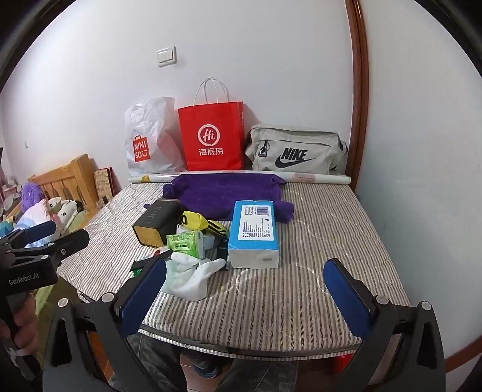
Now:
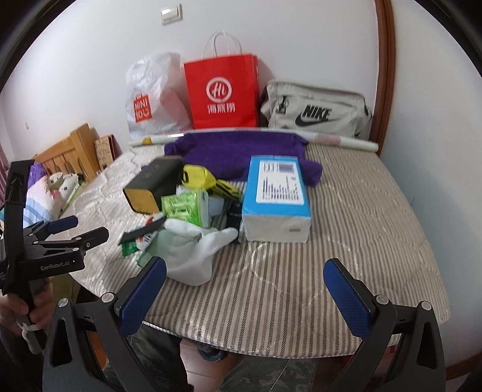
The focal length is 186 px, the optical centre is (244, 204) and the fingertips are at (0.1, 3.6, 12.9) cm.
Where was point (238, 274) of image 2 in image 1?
[226, 292]
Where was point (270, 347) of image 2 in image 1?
[251, 343]
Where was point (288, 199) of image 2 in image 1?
[262, 236]
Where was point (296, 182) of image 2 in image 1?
[269, 223]
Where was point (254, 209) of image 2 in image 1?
[237, 245]
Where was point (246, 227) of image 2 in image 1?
[231, 258]
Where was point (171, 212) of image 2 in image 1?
[175, 247]
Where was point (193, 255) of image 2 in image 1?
[193, 278]
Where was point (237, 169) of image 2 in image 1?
[225, 210]
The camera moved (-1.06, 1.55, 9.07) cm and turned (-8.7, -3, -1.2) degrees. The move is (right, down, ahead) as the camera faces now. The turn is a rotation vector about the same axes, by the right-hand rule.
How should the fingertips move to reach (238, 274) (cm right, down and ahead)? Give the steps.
In image 1: (226, 292)
Lens distortion: too large to triangulate
Depth by eye ~ 22.9 cm
Right of the camera ~ -0.9 cm
Down from the camera ~ 9.1 cm
Offset = (right, down, depth) - fingertips = (-0.9, 9.1, 22.9) - (0.1, 3.6, 12.9) = (-1.0, 5.5, 10.0) cm
Between the fingers? no
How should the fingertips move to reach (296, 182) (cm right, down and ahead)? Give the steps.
In image 1: (269, 223)
Lens distortion: too large to triangulate
Depth by eye ~ 27.0 cm
Right of the camera ~ 7.8 cm
Down from the camera ~ -3.3 cm
Offset = (right, down, depth) - fingertips = (7.8, -3.3, 27.0) - (0.1, 3.6, 12.9) = (7.7, -6.9, 14.1) cm
Between the fingers? no
